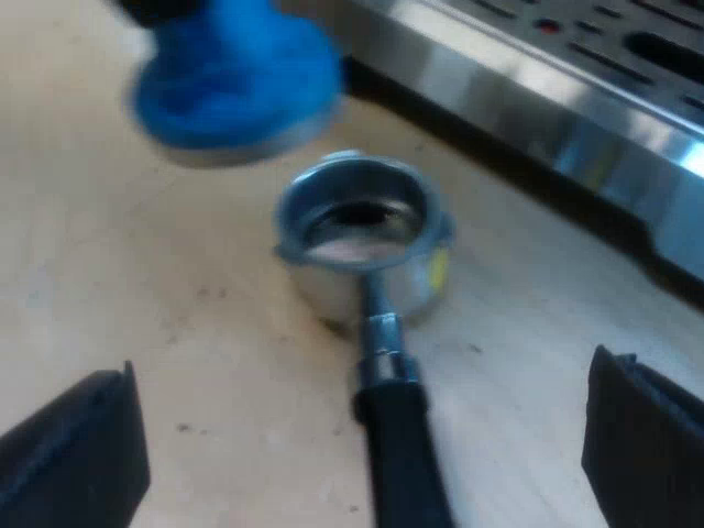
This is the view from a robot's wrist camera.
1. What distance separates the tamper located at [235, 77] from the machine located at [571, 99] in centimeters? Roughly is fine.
15
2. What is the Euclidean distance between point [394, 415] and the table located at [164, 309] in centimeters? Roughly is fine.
10
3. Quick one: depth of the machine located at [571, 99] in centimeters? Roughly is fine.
25
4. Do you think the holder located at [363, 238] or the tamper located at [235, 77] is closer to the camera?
tamper
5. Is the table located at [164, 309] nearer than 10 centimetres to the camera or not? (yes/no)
no
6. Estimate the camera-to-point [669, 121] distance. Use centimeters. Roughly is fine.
24
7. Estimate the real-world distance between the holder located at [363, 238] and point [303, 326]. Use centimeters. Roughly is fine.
4
